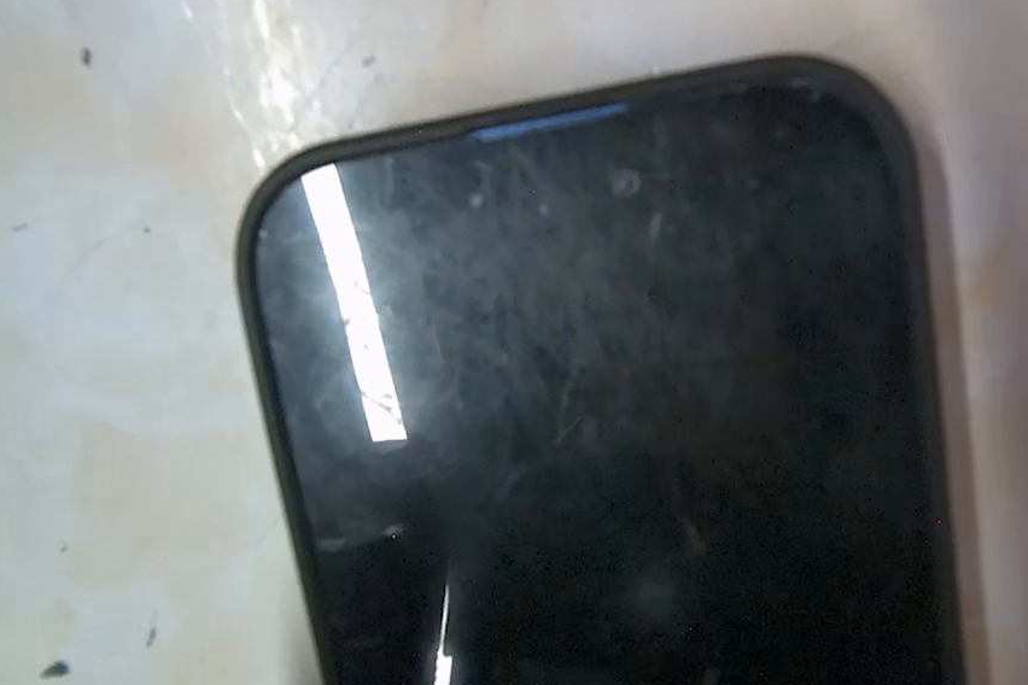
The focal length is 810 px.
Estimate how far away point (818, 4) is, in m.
0.092
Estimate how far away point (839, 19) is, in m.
0.092
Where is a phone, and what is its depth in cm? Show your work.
Pixel: (589, 309)
Endpoints: (312, 630), (952, 570)
Size in the image = √((952 - 312)² + (630 - 570)²) = 643 px
Physical size ≈ 7.6 cm
Distance = focal length × physical size / size in the image = 810 × 7.6 / 643 = 9.6 cm
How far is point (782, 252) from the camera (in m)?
0.087
